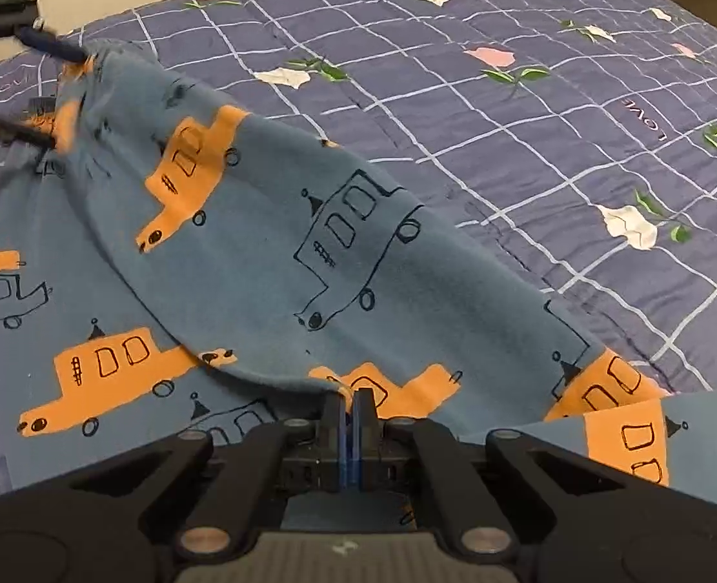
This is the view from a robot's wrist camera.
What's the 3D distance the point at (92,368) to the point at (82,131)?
around 17.9cm
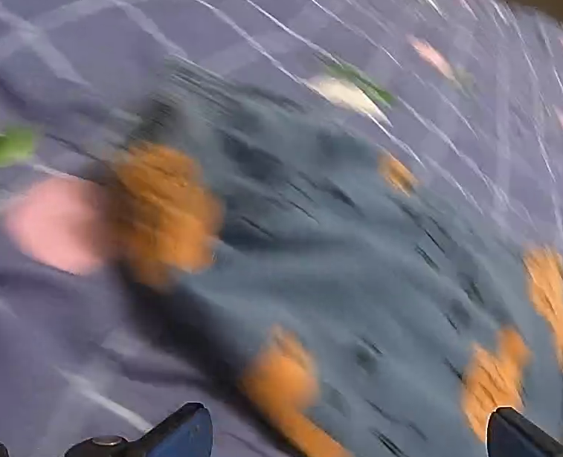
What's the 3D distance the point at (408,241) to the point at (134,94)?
around 14.5cm
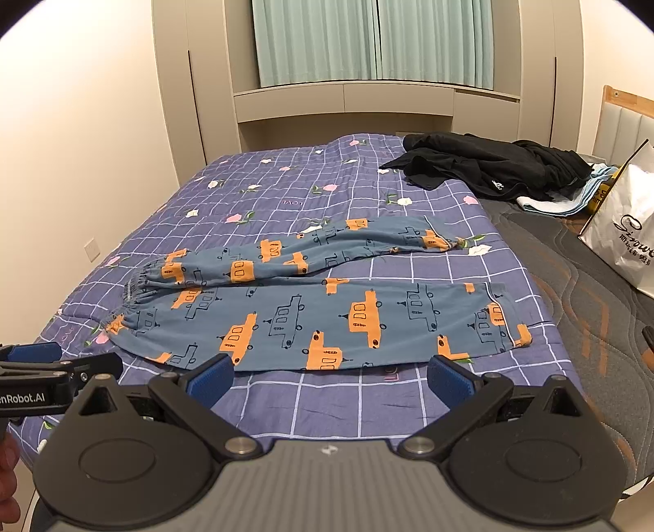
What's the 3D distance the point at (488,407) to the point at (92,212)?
around 173.6cm
